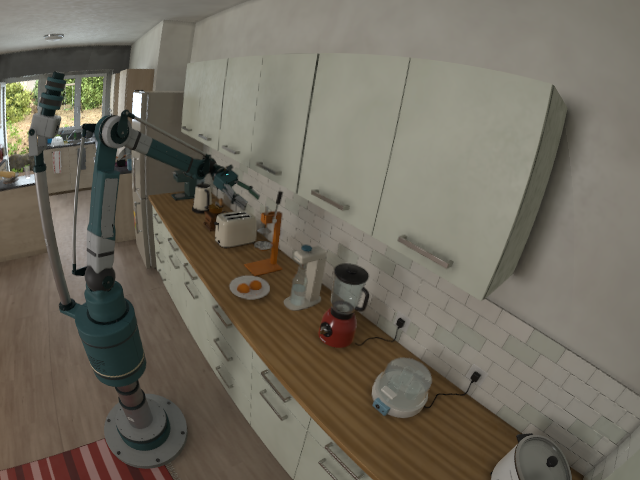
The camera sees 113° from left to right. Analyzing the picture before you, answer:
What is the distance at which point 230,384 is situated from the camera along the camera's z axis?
1854 millimetres

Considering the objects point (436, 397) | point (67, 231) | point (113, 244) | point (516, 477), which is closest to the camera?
point (516, 477)

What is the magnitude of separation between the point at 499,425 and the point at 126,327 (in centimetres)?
162.6

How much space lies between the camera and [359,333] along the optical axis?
60.45 inches

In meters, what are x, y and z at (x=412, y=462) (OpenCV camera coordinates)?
(0.323, 0.777, 0.915)

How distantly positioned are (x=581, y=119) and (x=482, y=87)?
15.97 inches

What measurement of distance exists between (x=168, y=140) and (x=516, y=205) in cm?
291.0

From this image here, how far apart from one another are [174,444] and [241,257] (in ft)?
4.171

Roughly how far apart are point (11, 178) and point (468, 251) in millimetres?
4257

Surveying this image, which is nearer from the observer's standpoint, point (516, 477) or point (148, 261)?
point (516, 477)

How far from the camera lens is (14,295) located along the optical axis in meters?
2.222

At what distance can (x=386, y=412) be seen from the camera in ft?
3.566

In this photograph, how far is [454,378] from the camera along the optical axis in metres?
1.274

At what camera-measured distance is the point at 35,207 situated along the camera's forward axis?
269.4 centimetres

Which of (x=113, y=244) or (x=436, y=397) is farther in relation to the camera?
(x=436, y=397)

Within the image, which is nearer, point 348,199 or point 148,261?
point 348,199

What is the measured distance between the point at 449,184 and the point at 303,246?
2.738 ft

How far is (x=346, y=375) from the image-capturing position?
127.4cm

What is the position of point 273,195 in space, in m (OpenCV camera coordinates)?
(-0.311, -0.298, 2.142)

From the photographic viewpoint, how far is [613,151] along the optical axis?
68.5cm

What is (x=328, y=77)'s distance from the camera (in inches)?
44.95

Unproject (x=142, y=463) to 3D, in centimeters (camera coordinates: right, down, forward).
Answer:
(-102.7, 129.3, 136.3)

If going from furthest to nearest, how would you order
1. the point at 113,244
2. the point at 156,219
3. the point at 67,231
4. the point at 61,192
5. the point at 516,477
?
1. the point at 61,192
2. the point at 67,231
3. the point at 156,219
4. the point at 113,244
5. the point at 516,477
